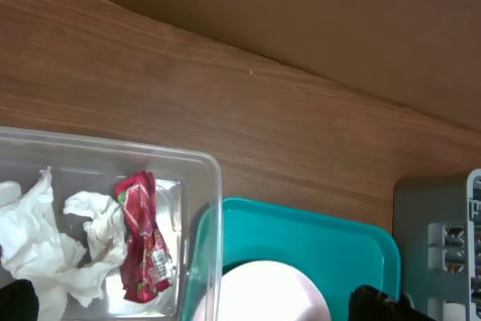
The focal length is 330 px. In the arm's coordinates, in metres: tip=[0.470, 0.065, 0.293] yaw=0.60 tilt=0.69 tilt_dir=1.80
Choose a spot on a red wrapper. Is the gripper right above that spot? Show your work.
Red wrapper: pixel (147, 266)
Going straight down, the gripper lands at: (123, 256)
Gap right in the picture ≈ 0.025 m
Gap up in the picture ≈ -0.011 m
Picture right, in the arm's axes = (cos(yaw), sin(yaw)) = (cos(0.60), sin(0.60)) = (0.825, 0.565)
Picture up, in the arm's axes = (-sin(yaw), cos(yaw)) = (-0.565, 0.825)
Move = gap right · picture right + gap up · picture up = 0.025 · (0.825, 0.565) + (-0.011) · (-0.565, 0.825) = (0.027, 0.005) m
Goal = tip + move = (0.470, 0.065) + (0.027, 0.005) = (0.497, 0.070) m
Length of the move = √(0.027² + 0.005²) = 0.027 m
Lined up (within 0.02 m)? 0.027 ≥ 0.02, so no
